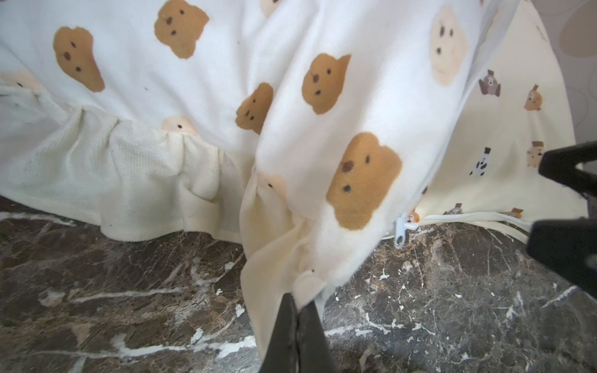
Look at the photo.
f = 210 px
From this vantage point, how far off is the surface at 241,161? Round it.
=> 0.20 m
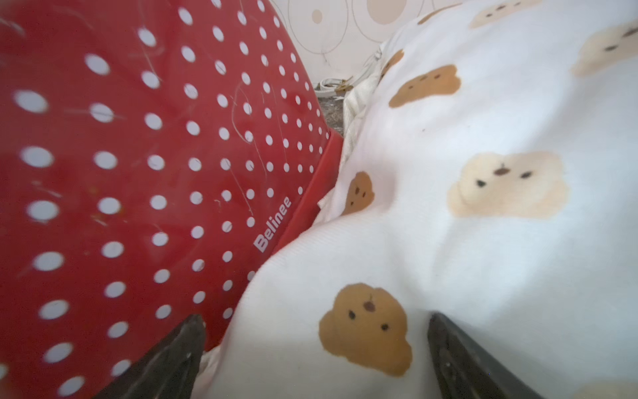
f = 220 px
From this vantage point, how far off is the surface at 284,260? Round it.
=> 0.10 m
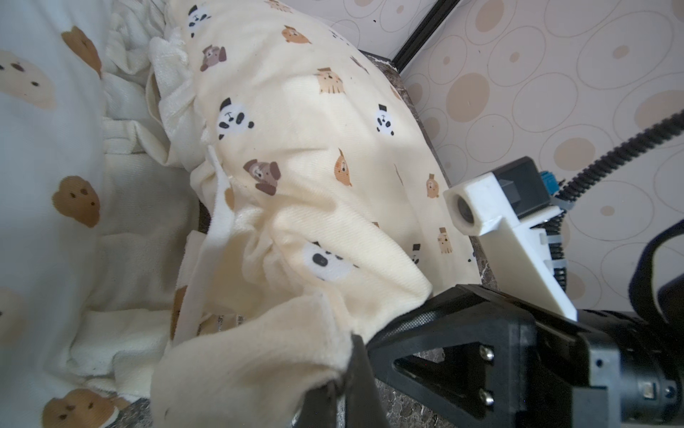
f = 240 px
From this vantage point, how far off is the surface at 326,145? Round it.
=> 0.19 m
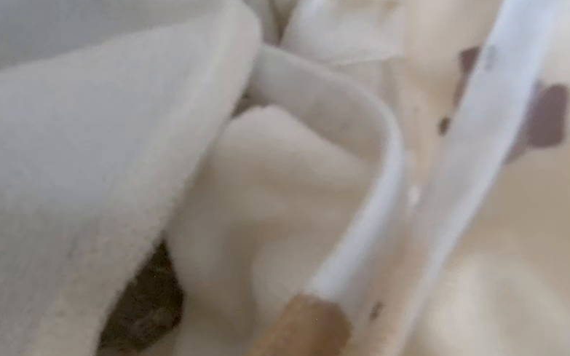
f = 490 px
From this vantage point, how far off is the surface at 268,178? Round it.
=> 0.10 m
